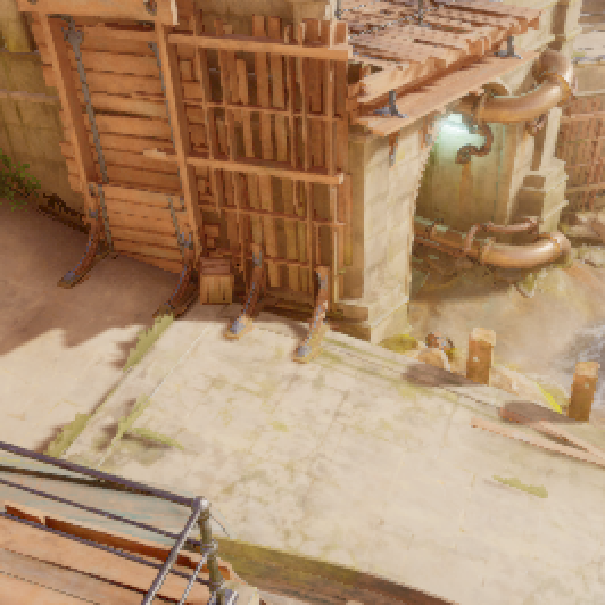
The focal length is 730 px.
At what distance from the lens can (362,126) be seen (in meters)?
11.5

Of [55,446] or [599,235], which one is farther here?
[599,235]

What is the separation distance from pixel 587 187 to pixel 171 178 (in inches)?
440

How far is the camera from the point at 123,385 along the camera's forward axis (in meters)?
11.5

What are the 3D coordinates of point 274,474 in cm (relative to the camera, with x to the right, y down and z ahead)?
(-40, 255, 1041)

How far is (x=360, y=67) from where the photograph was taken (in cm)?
1119

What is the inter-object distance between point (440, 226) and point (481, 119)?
11.2 feet

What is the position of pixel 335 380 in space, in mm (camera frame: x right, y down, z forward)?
(577, 1377, 12095)

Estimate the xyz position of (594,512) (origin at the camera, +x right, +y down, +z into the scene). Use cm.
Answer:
(446, 323, 1047)

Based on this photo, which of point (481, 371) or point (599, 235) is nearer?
point (481, 371)

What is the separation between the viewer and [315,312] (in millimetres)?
12983

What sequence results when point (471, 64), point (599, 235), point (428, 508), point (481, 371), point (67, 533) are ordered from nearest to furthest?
1. point (67, 533)
2. point (428, 508)
3. point (481, 371)
4. point (471, 64)
5. point (599, 235)

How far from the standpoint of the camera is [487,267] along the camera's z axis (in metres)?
18.2

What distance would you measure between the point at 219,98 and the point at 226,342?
3.90m

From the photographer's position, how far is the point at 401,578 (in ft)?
30.2

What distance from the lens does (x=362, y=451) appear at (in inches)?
431

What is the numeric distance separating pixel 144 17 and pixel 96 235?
4143mm

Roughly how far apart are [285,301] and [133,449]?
4.22 meters

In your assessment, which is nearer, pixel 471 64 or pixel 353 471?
pixel 353 471

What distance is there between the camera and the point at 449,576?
9306mm

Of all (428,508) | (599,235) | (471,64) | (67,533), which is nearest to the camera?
(67,533)

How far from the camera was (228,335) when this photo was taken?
12.6 m

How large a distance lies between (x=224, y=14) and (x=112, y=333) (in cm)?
525
